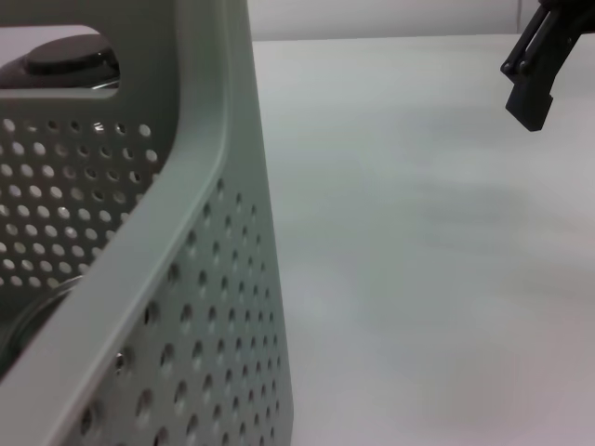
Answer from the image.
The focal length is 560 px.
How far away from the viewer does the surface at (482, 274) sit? 28.9 cm
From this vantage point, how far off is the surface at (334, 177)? 37.9 cm
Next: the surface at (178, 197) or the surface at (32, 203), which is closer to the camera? the surface at (178, 197)
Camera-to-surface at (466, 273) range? 29.1 cm
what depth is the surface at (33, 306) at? 27.0 cm
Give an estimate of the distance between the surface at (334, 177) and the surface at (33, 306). 19.9 cm
